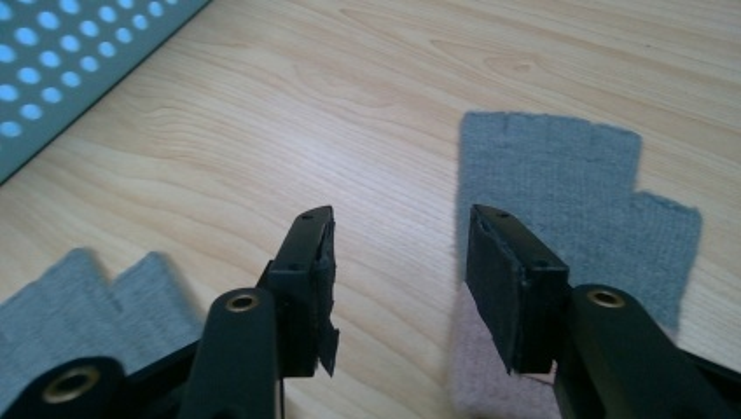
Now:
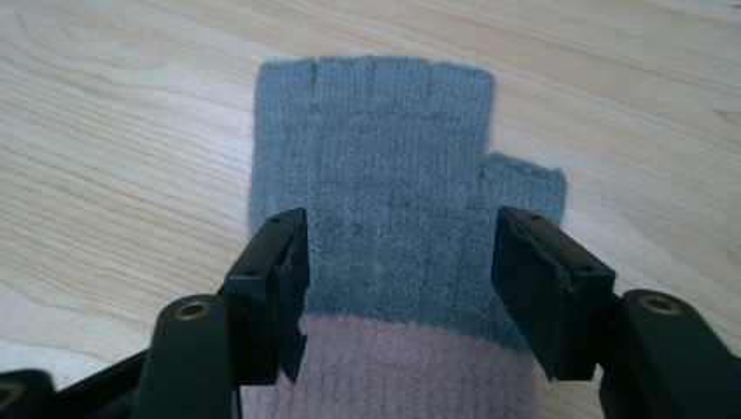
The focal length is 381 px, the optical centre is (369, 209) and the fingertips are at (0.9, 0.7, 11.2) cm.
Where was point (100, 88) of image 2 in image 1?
[348, 116]
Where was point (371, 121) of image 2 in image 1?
[549, 158]
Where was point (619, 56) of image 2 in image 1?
out of view
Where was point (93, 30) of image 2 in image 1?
[343, 79]
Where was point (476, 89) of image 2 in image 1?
[628, 145]
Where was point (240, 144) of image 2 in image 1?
[448, 164]
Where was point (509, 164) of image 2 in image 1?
[655, 200]
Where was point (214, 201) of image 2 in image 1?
[429, 199]
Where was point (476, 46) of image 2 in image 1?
[626, 115]
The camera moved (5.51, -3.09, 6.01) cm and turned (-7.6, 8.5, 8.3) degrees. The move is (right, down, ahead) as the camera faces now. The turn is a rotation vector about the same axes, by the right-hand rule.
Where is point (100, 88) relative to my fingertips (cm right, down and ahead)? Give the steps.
Match in image 1: (348, 116)
Lens distortion: small
With the camera's turn undone = (348, 116) rotated by (7.6, -8.5, -8.3) degrees = (270, 66)
Disparity in x = 270 - 100 = 170 px
Pixels from centre = 270 - 369 = -99 px
Depth = (focal length * move right - pixels from centre * move ahead) / disparity = (381 * 5.51 - (-99) * 6.01) / 170 = (2099.31 - (-594.99)) / 170 = 2694.3 / 170 = 15.8 cm
Right of the camera ~ -11.3 cm
Down from the camera ~ -5.1 cm
Offset = (right, down, depth) - fingertips = (-11.3, -5.1, 15.8) - (0.9, 0.7, 11.2) = (-12.2, -5.8, 4.6) cm
Would the fingertips close on that exact spot? no
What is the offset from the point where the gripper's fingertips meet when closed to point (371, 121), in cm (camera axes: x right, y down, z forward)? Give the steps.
Match in image 1: (549, 158)
Lens distortion: small
With the camera's turn undone = (549, 158) rotated by (7.6, -8.5, -8.3) degrees = (476, 89)
Disparity in x = 476 - 371 = 105 px
Pixels from centre = 476 - 369 = 107 px
Depth = (focal length * move right - pixels from centre * move ahead) / disparity = (381 * 5.51 - 107 * 6.01) / 105 = (2099.31 - 643.07) / 105 = 1456.24 / 105 = 13.9 cm
Right of the camera = (x - centre x) * depth / focal length = (371 - 369) * 13.9 / 381 = 0.1 cm
Down from the camera = (y - centre y) * depth / focal length = (121 - 209) * 13.9 / 381 = -3.2 cm
Offset = (right, down, depth) - fingertips = (0.1, -3.2, 13.9) - (0.9, 0.7, 11.2) = (-0.8, -3.9, 2.7) cm
Would the fingertips close on that exact spot? no
